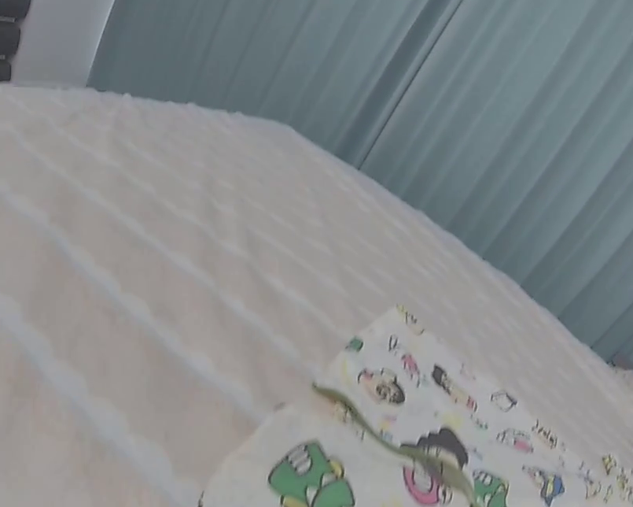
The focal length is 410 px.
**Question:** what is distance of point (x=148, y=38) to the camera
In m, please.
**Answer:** 1.935 meters

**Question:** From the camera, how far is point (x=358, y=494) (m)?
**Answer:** 0.192 meters

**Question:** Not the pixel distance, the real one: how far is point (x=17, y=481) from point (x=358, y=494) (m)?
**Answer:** 0.167 meters

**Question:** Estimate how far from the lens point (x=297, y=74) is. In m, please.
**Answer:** 1.747 meters

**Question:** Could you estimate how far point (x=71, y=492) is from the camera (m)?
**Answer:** 0.123 meters

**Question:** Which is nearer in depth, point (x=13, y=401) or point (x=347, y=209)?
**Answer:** point (x=13, y=401)

